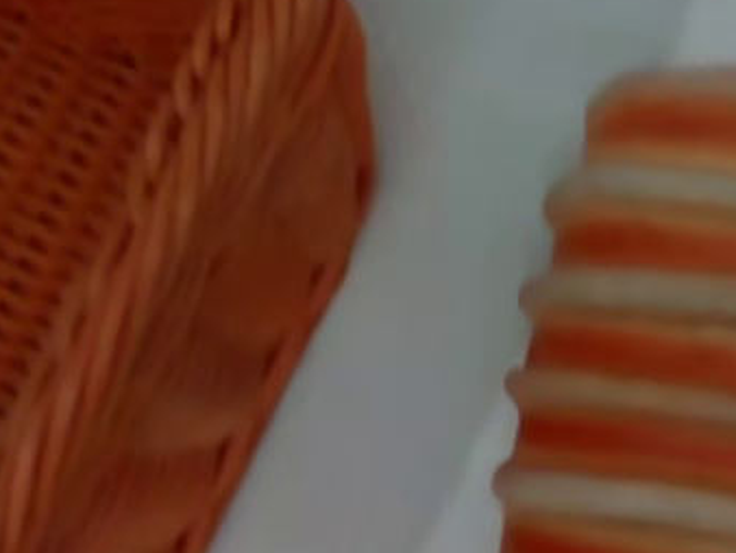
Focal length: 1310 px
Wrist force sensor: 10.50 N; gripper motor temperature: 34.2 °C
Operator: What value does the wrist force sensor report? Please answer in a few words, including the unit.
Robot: 10.50 N
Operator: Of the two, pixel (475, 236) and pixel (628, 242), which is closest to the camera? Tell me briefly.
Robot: Pretty sure it's pixel (628, 242).
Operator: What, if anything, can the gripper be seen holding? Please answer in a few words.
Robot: Nothing visibly held
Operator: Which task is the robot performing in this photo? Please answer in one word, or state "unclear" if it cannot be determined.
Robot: Unclear
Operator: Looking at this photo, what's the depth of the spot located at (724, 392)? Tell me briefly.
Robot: I'd say 19.7 centimeters.
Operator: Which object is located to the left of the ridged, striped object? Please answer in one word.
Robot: Basket
